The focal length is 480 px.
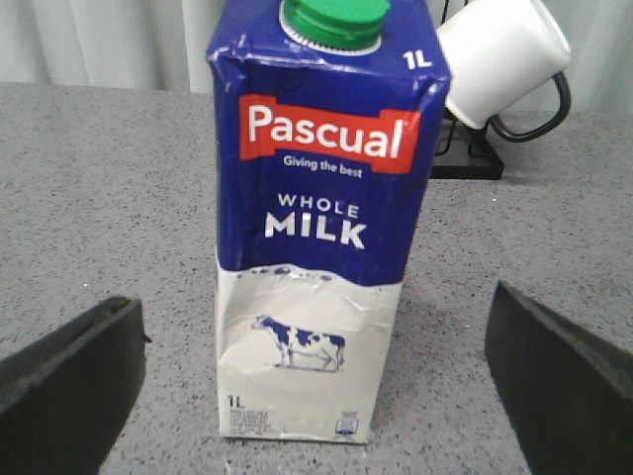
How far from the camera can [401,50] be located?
14.9 centimetres

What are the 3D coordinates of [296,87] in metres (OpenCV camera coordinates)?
(-0.006, -0.037, 0.140)

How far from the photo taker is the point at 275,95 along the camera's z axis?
0.141 m

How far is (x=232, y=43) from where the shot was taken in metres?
0.138

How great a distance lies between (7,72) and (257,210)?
557 millimetres

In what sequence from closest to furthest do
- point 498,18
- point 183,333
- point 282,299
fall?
point 282,299
point 183,333
point 498,18

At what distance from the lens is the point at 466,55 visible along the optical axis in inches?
14.37

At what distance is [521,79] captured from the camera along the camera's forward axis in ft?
1.198

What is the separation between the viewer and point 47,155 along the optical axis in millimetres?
448

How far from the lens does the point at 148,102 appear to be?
0.551 metres

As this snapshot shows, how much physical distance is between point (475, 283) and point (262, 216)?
0.226m

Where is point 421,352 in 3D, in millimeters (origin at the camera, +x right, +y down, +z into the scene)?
(63, 83, 293)

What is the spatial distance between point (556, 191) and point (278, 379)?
347 mm

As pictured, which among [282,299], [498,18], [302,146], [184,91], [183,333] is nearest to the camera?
[302,146]

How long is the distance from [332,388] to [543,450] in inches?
5.57

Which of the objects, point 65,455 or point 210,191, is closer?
point 65,455

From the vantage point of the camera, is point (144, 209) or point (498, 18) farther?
point (144, 209)

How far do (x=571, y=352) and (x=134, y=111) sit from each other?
1.745 ft

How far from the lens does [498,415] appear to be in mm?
263

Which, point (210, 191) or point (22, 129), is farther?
point (22, 129)

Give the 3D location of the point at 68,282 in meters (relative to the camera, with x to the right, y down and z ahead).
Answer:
(-0.164, 0.044, 0.323)

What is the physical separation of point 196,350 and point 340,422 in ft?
0.333

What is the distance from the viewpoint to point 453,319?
31.6 centimetres
